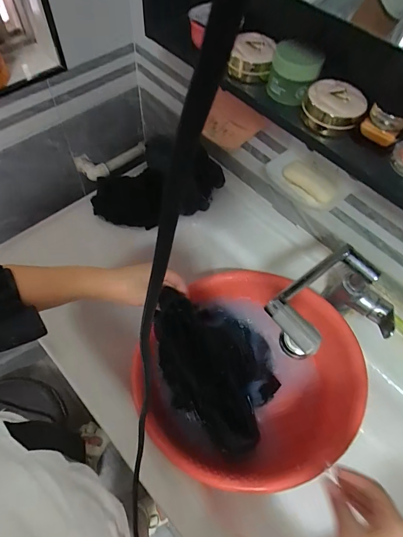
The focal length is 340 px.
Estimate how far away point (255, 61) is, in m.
0.459
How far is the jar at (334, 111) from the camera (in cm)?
43.8
